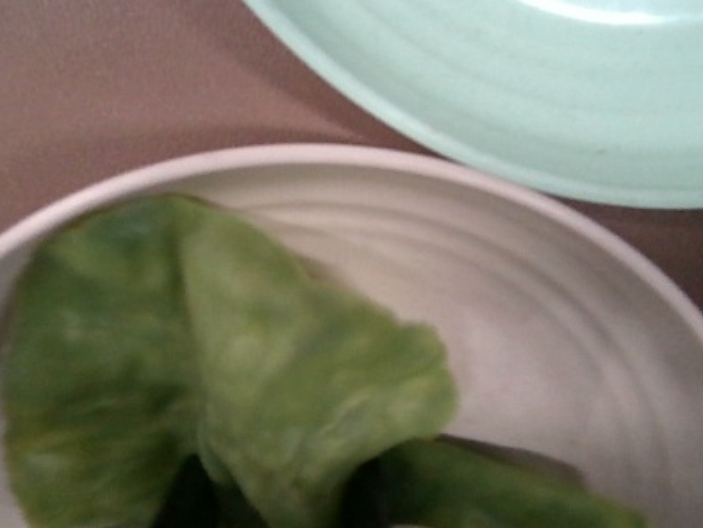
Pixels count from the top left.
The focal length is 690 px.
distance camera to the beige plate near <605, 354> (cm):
14.2
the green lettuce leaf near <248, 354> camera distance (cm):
12.3
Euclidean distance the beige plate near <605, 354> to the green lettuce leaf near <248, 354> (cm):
7.2
